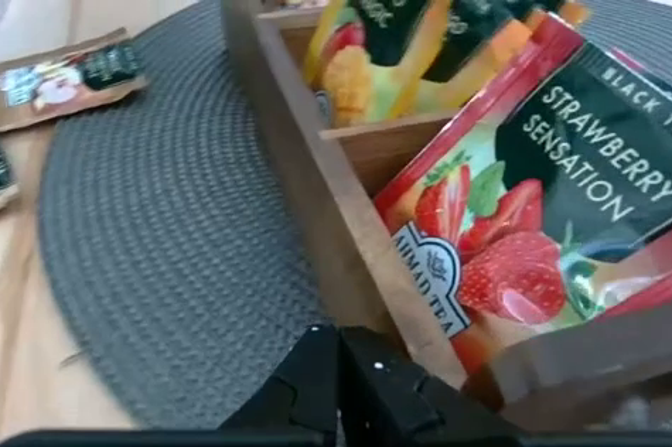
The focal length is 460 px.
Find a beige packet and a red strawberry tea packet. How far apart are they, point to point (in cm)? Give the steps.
Beige packet: pixel (72, 78), depth ≈ 23.0 cm
Red strawberry tea packet: pixel (560, 207), depth ≈ 9.7 cm
Offset across the image ≈ 18.5 cm
Depth offset = 23.0 - 9.7 = 13.3 cm
Straight-line distance = √(offset across the image² + depth offset²) = √(18.5² + 13.3²) = 22.8 cm
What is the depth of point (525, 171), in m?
0.103
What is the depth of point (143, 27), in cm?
27.7
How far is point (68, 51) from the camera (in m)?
0.246
